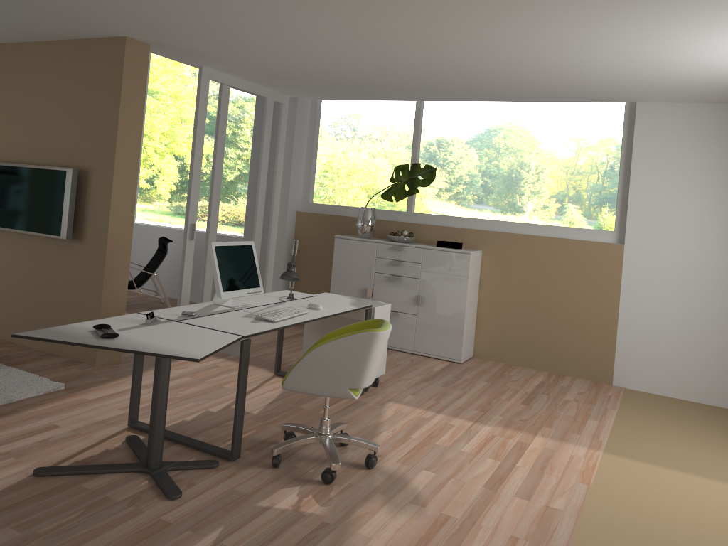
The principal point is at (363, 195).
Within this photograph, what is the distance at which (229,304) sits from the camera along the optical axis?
168 inches

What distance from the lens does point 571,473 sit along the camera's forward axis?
3.68 metres

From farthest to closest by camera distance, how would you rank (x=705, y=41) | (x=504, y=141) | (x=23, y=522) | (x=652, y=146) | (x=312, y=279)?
(x=312, y=279) > (x=504, y=141) > (x=652, y=146) > (x=705, y=41) > (x=23, y=522)

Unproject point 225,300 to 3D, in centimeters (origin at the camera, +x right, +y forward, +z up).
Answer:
(-97, 438, -73)

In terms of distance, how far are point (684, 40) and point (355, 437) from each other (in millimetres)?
3053

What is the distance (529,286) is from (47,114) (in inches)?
185

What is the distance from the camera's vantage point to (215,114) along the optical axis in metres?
6.17

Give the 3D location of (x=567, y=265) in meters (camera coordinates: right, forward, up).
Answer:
(1.96, 6.01, -0.67)

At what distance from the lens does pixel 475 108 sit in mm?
6613

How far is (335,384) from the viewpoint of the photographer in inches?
132

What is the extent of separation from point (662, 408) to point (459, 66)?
3.29m

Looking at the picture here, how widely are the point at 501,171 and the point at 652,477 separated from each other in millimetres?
3353

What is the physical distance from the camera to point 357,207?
23.6ft

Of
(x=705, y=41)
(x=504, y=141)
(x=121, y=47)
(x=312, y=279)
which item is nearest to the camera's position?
(x=705, y=41)

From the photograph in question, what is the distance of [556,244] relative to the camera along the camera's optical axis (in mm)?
6066

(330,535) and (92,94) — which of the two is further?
(92,94)

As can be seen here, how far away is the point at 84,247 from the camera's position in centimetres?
507

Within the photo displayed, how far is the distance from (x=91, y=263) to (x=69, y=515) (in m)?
2.61

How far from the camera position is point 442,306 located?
6162 mm

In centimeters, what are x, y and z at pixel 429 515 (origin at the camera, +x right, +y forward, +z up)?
(31, 303, -154)

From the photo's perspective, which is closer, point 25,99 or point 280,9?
point 280,9

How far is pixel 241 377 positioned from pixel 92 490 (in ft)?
2.84

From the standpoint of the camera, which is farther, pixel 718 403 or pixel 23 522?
pixel 718 403
